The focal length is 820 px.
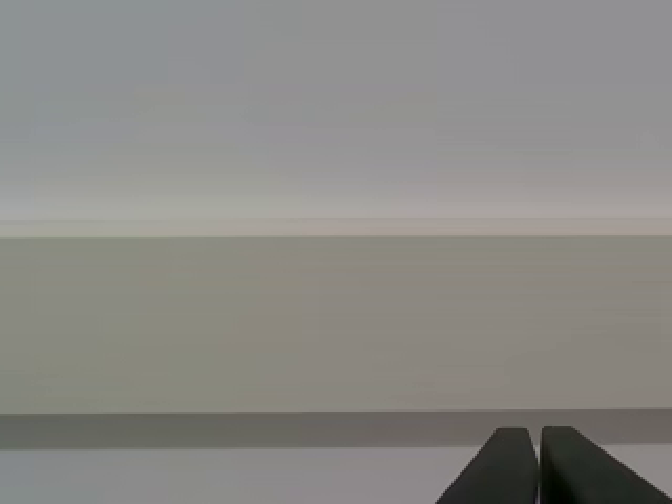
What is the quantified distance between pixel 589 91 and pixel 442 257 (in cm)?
12.9

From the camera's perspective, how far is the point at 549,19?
460mm

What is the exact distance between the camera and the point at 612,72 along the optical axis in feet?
1.516

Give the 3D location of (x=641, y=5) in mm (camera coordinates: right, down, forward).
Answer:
(171, -138, 451)

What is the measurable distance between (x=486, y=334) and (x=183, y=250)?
0.190m

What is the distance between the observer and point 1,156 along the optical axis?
0.525 m

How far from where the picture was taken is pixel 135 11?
0.492 meters

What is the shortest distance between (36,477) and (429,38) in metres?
0.397

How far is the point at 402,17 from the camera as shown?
1.546 ft

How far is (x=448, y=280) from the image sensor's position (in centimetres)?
49.3

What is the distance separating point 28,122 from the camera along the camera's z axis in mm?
517

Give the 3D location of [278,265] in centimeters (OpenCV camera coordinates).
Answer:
(-3.3, 0.9, 50.6)

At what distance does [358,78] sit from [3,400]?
1.020 feet

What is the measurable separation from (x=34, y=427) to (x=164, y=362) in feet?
0.374

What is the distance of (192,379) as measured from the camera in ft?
1.766

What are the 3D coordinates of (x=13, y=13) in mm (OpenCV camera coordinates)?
(-178, -132, 502)

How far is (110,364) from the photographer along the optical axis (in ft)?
1.780

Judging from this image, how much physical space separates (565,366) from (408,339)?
0.100 meters
